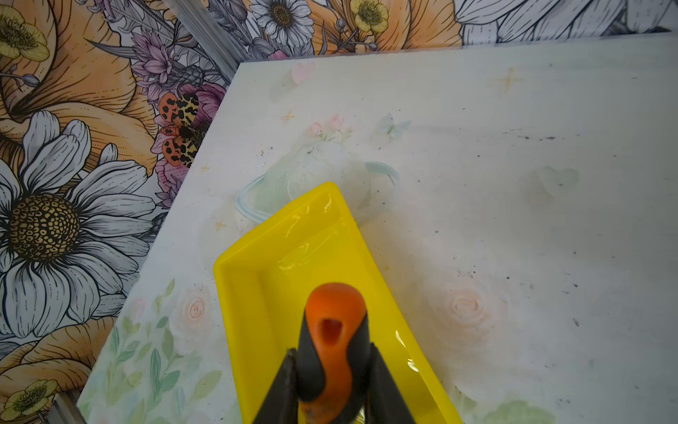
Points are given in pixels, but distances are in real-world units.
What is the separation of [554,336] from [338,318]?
250mm

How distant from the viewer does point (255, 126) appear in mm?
454

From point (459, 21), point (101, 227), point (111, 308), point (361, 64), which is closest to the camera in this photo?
point (459, 21)

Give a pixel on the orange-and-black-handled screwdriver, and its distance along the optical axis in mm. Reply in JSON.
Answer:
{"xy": [332, 322], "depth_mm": 75}

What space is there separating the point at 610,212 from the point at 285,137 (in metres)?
0.413

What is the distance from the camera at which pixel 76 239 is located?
16.53 inches

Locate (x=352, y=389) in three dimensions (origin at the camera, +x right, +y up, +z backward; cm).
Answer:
(0.6, -4.6, -6.8)

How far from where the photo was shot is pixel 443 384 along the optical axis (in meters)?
0.231

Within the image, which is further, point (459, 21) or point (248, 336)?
point (459, 21)

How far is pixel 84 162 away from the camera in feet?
1.359

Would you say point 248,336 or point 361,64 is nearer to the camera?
point 248,336

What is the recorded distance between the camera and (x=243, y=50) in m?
0.546

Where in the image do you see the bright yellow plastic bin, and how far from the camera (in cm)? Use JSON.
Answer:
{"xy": [223, 279], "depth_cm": 29.1}

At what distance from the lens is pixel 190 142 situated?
0.564 m

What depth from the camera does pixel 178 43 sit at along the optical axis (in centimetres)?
50.8

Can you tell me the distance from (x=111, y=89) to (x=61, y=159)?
14.1 centimetres

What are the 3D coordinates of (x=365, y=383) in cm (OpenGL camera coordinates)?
(1.0, -4.6, -7.1)

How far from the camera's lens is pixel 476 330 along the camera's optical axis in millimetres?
234

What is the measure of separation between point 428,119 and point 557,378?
286mm
